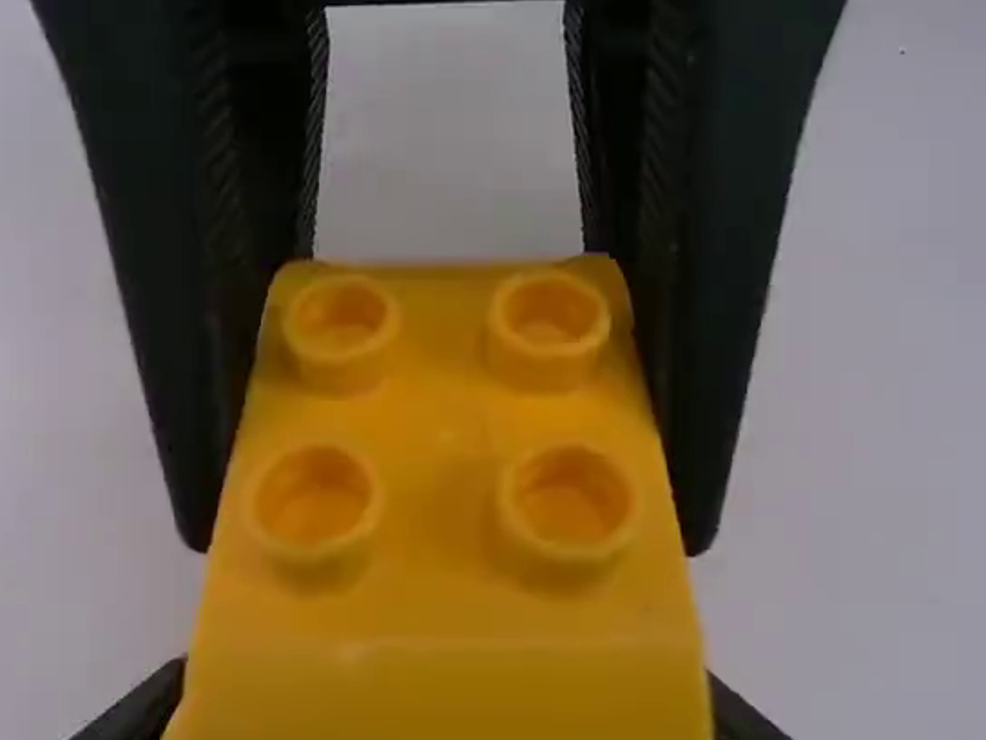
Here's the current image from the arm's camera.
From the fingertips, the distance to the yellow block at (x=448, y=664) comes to 5.2 centimeters.
